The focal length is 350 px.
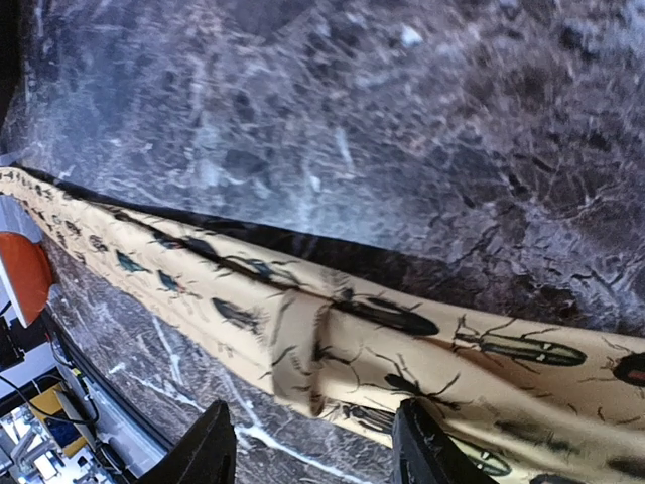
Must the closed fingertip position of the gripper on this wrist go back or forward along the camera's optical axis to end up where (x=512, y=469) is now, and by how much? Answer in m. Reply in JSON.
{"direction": "back", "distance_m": 0.019}

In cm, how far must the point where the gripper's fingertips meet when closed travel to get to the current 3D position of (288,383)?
1.3

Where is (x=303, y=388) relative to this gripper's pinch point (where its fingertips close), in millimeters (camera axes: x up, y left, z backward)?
(9, 3, -2)

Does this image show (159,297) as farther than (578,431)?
Yes

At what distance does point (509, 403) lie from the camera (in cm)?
6.9

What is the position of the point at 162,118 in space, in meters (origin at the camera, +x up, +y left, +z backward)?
(0.047, 0.057, -0.117)

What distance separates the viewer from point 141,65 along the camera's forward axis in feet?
0.375

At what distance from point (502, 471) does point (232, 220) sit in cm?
11.9

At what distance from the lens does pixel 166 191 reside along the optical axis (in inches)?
5.09

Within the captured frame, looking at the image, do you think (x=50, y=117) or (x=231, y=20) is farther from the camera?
(x=50, y=117)

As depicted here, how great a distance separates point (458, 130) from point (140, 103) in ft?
0.395

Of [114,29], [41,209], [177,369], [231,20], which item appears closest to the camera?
[231,20]

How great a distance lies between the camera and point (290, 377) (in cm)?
9.5

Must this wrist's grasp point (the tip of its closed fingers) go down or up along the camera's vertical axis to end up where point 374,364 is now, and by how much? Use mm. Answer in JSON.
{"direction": "up", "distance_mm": 19}

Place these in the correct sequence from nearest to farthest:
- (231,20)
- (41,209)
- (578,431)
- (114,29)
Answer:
(578,431) < (231,20) < (114,29) < (41,209)

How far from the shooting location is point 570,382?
0.062 meters

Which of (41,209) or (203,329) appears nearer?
(203,329)

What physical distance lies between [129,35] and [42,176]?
0.662 feet

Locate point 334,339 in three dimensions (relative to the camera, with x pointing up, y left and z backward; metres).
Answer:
(-0.026, -0.006, -0.092)

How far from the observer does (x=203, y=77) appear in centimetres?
10.0

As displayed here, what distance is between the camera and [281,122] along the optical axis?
0.295 ft

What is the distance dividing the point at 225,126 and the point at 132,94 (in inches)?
2.36

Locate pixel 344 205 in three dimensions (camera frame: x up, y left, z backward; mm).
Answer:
(10, -8, -89)

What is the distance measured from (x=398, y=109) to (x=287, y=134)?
0.104 feet

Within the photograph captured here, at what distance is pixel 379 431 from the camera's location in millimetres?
100

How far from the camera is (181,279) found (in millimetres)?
126

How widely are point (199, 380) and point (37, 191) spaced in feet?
0.747
